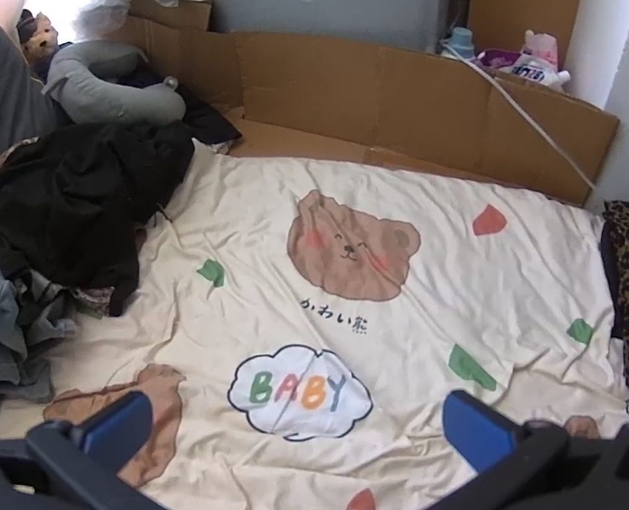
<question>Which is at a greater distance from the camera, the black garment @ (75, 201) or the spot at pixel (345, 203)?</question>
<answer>The spot at pixel (345, 203).</answer>
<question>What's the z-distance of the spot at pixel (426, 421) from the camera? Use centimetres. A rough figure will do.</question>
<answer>48 centimetres.</answer>
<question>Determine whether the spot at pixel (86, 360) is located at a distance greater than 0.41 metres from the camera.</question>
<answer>Yes.</answer>
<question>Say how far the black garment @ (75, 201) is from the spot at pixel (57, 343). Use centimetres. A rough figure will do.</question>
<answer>20 centimetres.</answer>
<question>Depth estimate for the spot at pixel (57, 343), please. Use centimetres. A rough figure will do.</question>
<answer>53 centimetres.</answer>
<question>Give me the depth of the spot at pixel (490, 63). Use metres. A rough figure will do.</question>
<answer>0.69 metres.</answer>
